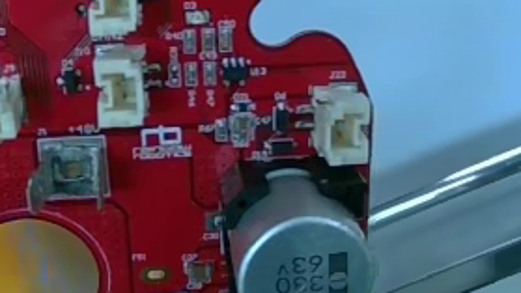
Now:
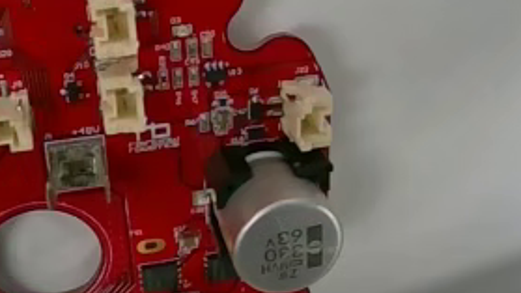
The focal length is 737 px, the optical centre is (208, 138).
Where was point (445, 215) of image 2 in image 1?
out of view
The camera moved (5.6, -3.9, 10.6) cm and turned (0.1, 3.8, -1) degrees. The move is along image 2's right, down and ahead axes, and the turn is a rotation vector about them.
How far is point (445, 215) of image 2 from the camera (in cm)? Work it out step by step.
Match in image 1: out of view, so can't triangulate
Depth ≈ 13.2 cm
